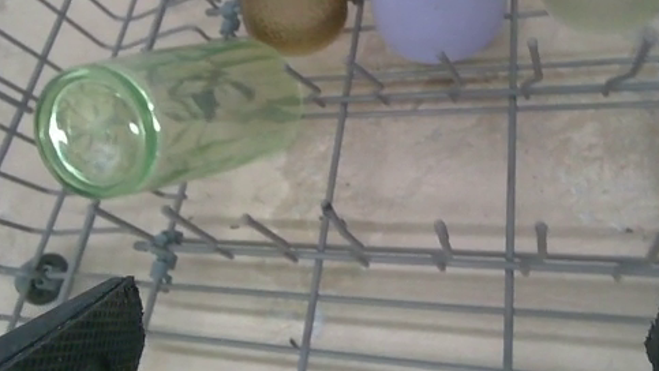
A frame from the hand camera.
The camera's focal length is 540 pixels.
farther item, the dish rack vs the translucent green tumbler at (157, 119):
The dish rack
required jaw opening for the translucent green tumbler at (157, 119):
6.5 centimeters
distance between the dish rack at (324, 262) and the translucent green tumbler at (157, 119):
15.4 centimeters
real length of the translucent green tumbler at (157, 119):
15.3 centimeters
